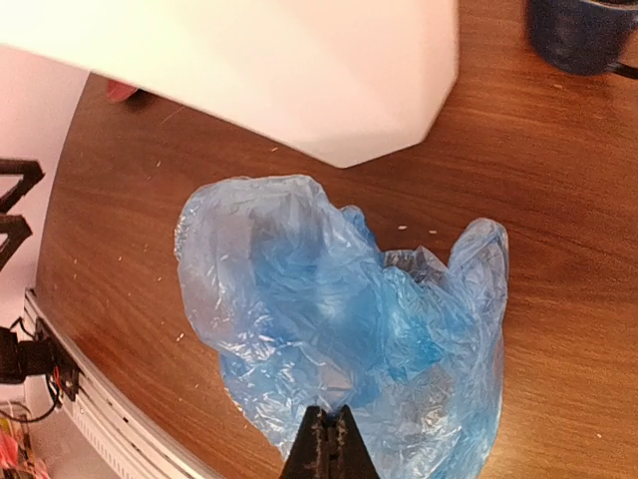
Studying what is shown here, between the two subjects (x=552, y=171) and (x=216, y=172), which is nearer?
(x=552, y=171)

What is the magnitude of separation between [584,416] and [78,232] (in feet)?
2.069

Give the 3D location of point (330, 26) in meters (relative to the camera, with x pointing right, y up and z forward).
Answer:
(0.002, 0.072, 0.100)

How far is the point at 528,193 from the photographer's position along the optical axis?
0.196 metres

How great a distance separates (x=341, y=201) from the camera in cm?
25.1

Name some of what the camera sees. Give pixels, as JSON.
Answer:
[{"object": "trash bag", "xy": [339, 319]}]

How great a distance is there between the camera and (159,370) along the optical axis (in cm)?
31.5

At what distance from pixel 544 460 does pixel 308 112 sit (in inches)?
10.55

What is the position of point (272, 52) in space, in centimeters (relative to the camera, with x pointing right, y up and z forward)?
(-1.8, 6.5, 10.6)

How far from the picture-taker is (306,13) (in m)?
0.088

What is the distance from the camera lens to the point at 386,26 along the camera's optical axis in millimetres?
111

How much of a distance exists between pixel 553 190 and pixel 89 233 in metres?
0.542

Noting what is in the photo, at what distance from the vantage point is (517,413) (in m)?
0.179

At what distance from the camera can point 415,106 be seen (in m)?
0.182

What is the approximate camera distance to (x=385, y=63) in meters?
0.133

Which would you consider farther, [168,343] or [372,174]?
[168,343]

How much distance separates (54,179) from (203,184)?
0.459m

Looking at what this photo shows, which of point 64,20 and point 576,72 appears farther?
point 576,72
